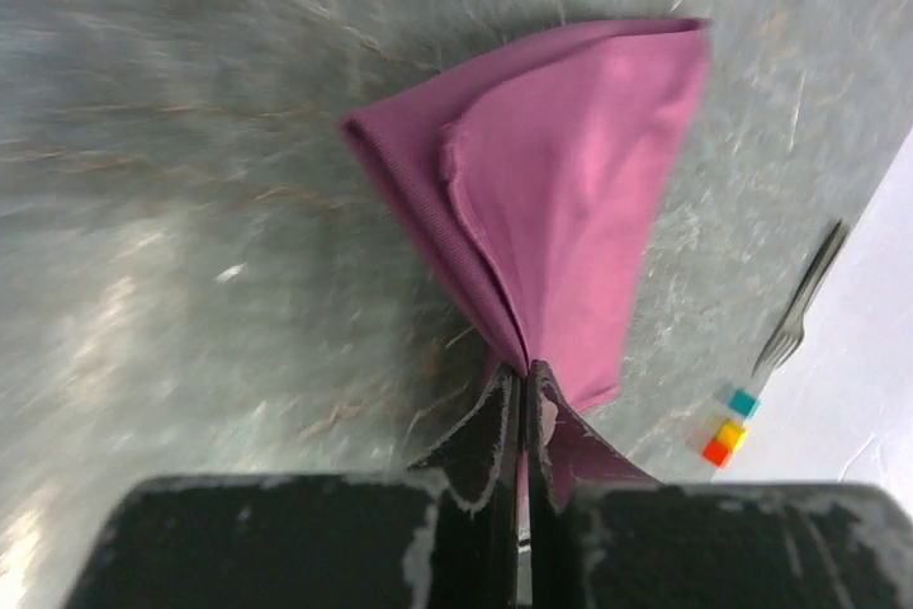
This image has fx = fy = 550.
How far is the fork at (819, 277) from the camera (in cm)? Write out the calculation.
Actual size: about 19.5 cm
Edges: (769, 368), (847, 228)
Size in the image = sqrt((847 - 769)^2 + (368 - 228)^2) = 160 px
Distance = focal length * actual size / size in the image = 550 * 19.5 / 160 = 67.0 cm
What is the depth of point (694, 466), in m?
0.683
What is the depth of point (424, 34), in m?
0.182
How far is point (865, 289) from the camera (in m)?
0.737
